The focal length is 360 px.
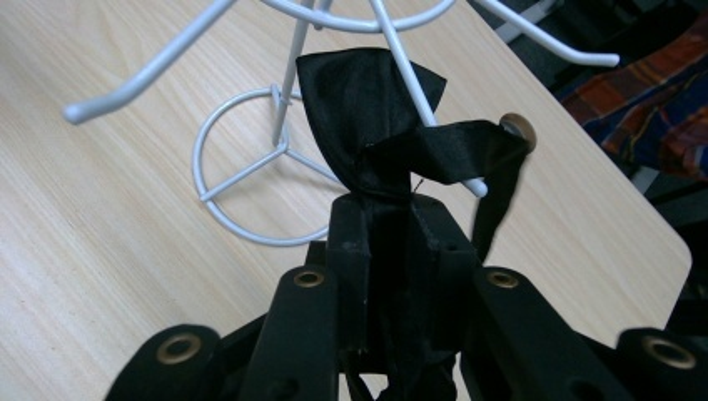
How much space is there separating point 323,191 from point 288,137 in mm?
56

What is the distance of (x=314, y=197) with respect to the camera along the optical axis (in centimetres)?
30.8

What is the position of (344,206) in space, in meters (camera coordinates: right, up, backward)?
(-0.002, -0.002, -0.101)

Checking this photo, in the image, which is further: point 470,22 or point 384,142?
point 470,22

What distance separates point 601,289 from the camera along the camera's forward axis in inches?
14.38

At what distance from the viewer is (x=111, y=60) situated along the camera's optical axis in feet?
0.96

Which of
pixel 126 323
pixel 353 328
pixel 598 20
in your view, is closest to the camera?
pixel 353 328

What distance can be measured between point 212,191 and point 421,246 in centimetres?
22.5

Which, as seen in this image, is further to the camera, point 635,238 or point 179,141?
point 635,238

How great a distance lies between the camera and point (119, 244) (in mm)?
253

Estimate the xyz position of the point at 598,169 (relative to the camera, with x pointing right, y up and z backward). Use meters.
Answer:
(0.283, 0.035, -0.416)

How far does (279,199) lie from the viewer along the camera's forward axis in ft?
0.98

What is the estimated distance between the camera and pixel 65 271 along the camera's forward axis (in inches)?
9.42

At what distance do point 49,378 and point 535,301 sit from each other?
283 millimetres

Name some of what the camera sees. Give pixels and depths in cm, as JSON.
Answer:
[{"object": "black ribbon", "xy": [368, 107], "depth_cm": 9.6}]

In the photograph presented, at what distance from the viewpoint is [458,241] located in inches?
3.07

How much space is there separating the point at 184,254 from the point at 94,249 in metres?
0.06

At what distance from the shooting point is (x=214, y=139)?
0.976 ft
